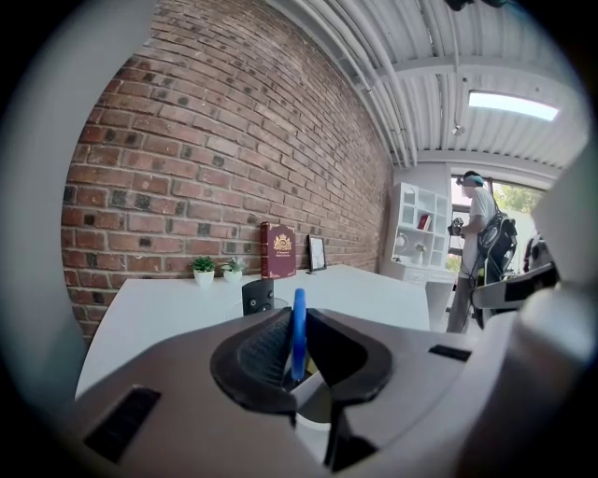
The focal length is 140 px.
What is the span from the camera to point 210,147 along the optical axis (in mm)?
386

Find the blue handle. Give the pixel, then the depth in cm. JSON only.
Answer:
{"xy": [299, 332], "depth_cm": 8.8}

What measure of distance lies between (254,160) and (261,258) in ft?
1.30

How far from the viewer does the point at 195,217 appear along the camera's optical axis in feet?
1.31

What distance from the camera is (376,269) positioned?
2.21 m

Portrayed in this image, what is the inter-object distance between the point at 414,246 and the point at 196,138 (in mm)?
2774

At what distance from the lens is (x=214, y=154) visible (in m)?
0.40

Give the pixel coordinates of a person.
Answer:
(477,246)

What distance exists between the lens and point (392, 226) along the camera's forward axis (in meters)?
2.01

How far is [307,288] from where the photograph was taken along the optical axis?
1.715 ft

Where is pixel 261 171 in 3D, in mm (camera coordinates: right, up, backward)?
(-156, 279, -540)

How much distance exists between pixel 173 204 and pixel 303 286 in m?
0.54

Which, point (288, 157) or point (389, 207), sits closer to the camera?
point (288, 157)

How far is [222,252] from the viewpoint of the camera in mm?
481

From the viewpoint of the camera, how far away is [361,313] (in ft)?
1.25

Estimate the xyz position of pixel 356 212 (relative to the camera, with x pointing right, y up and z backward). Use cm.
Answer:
(54.2, 24.8, -126.4)

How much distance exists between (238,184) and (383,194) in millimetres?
2227

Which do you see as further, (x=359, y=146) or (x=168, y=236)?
(x=359, y=146)

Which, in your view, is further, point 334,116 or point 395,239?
point 395,239
